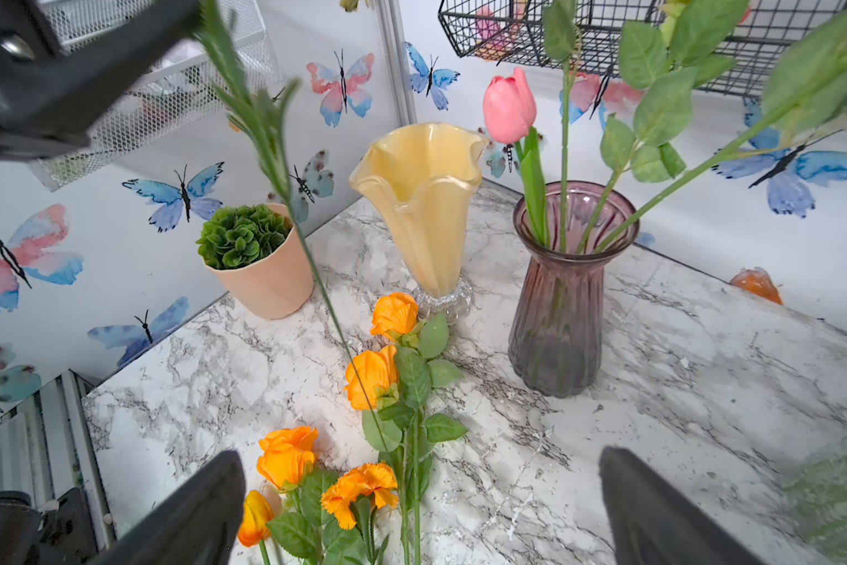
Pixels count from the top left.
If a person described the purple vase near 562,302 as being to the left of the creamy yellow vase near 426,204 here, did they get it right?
no
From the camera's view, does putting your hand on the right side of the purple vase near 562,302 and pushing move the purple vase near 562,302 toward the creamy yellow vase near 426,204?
yes
